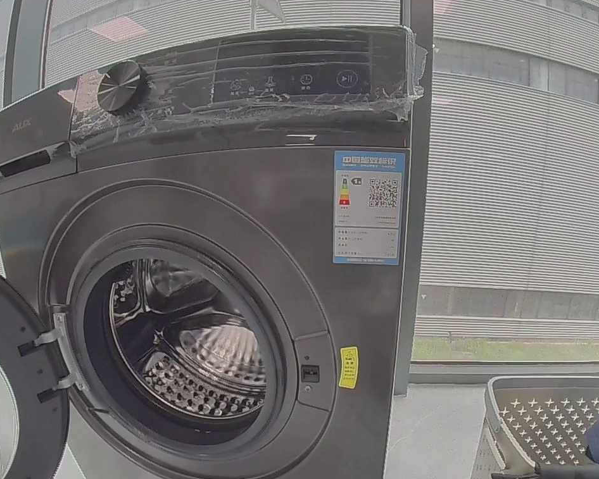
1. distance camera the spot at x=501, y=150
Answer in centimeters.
99.0 cm
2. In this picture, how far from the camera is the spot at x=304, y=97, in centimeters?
30.6 cm
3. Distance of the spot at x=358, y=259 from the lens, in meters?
0.328 m
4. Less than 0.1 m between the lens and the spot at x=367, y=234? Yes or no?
no
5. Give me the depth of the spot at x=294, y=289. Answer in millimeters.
349 mm
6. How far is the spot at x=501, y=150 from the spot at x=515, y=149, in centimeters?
5.2 cm
